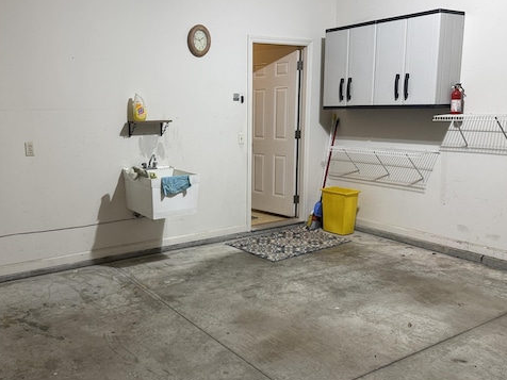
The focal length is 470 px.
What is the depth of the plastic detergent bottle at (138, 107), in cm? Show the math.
Edges: (137, 93), (139, 121)
Physical size ≈ 25.2 cm
Size in pixels = √((139 − 137)² + (121 − 93)²) = 28 px
Depth = focal length × physical size ÷ size in pixels = 470 × 25.2 ÷ 28 = 423.0 cm
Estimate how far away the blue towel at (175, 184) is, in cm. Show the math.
Edges: (160, 185), (191, 185)
Physical size ≈ 26.2 cm
Size in pixels = 191 − 160 = 31 px
Depth = focal length × physical size ÷ size in pixels = 470 × 26.2 ÷ 31 = 397.2 cm
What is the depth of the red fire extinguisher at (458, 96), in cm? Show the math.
Edges: (458, 83), (457, 114)
Physical size ≈ 28.2 cm
Size in pixels = √((458 − 457)² + (114 − 83)²) = 31 px
Depth = focal length × physical size ÷ size in pixels = 470 × 28.2 ÷ 31 = 427.5 cm
